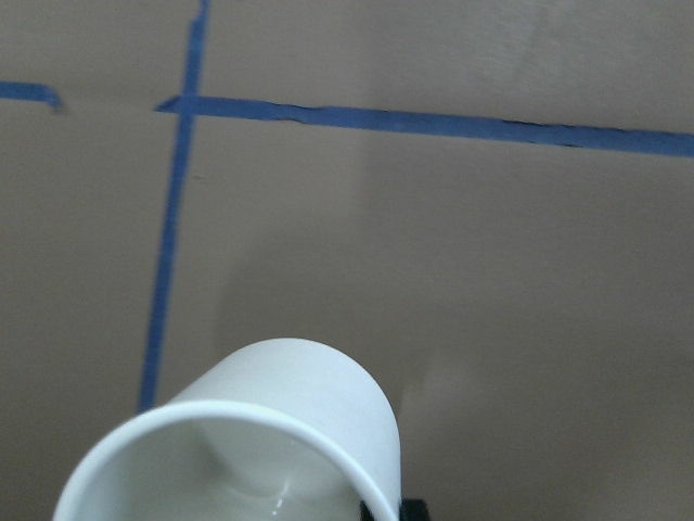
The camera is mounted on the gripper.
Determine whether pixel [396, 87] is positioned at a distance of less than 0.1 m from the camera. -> No
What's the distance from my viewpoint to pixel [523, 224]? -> 0.249 m
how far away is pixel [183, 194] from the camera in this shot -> 0.298 m
